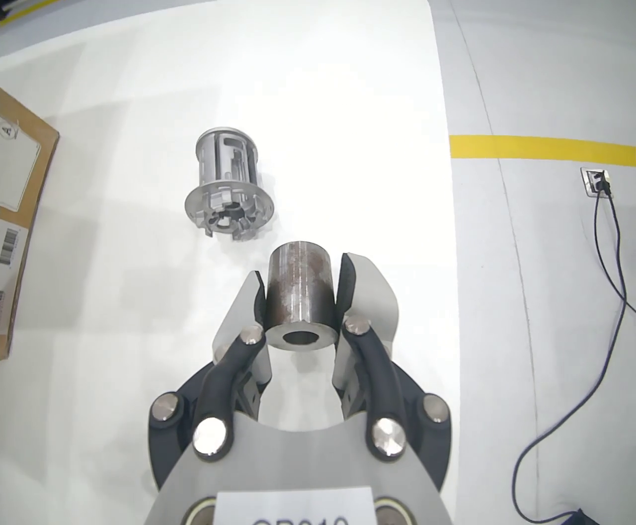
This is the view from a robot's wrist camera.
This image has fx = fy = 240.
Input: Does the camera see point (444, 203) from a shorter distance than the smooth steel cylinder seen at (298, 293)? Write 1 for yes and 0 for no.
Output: 0
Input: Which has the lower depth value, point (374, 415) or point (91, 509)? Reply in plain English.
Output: Point (374, 415), it seems.
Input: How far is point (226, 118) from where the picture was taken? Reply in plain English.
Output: 21.9 cm.
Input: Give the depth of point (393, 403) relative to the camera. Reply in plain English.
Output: I'd estimate 6.4 cm.
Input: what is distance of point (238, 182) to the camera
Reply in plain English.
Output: Roughly 14.0 cm.
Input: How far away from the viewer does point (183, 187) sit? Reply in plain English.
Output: I'd estimate 20.9 cm.
